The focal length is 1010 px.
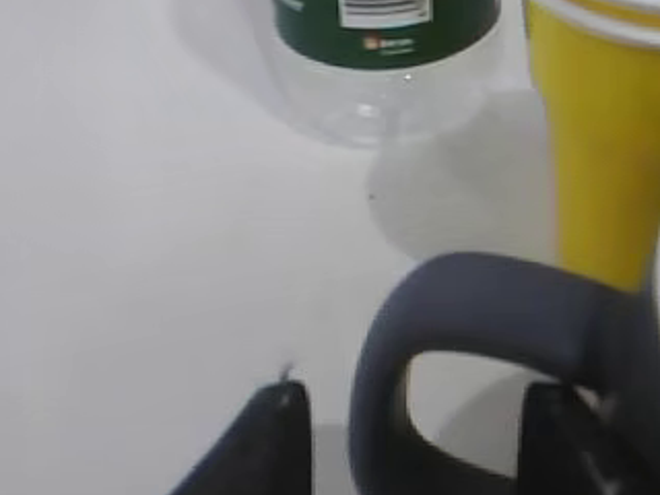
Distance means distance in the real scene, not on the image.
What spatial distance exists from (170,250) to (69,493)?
64 millimetres

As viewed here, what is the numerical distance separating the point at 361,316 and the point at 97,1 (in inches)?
6.75

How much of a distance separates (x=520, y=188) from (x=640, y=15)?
0.10 meters

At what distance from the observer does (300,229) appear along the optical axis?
235mm

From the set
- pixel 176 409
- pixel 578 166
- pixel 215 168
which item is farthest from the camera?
pixel 215 168

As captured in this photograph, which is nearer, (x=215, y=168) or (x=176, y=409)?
(x=176, y=409)

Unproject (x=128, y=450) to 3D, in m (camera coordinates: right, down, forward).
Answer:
(-0.037, 0.038, 0.195)

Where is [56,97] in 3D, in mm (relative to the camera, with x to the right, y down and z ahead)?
(-76, -42, 288)

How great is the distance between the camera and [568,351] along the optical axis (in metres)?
0.11

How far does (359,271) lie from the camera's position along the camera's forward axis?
0.22m

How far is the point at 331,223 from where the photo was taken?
235 mm

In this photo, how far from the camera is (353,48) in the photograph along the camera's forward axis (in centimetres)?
23.2

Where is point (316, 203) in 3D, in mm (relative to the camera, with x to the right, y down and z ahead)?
(-3, -11, 241)

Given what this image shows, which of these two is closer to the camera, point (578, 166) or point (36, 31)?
point (578, 166)

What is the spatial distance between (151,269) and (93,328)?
2.0 cm

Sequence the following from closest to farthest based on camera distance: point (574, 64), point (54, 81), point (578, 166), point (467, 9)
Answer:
point (574, 64) < point (578, 166) < point (467, 9) < point (54, 81)

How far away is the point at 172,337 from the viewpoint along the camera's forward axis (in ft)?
0.70

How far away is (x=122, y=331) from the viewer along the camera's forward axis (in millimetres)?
218

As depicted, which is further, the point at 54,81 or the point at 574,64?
the point at 54,81

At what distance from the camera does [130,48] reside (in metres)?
0.30

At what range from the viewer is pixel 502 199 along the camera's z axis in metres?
0.23
